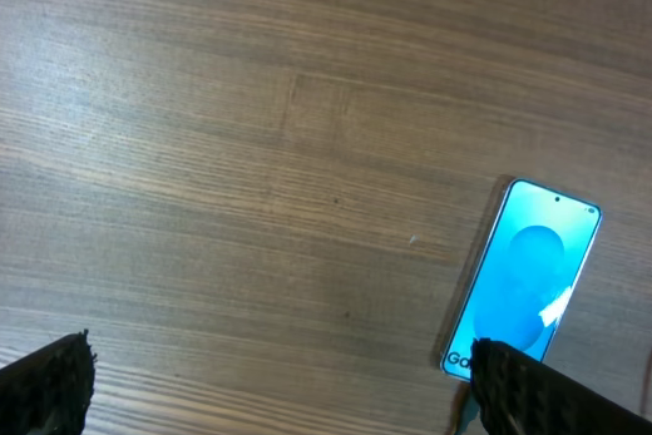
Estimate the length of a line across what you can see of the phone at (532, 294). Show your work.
Physical size ≈ 7.1 cm
Opposite edges: (475, 271), (565, 307)
Size in pixels = √((565 − 475)² + (307 − 271)²) = 97 px
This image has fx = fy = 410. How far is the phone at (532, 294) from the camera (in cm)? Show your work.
Distance = focal length × physical size ÷ size in pixels = 410 × 7.1 ÷ 97 = 30.0 cm
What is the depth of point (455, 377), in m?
0.294
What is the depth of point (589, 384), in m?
0.300
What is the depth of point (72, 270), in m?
0.274
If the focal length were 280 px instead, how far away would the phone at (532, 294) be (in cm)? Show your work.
Distance = focal length × physical size ÷ size in pixels = 280 × 7.1 ÷ 97 = 20.5 cm
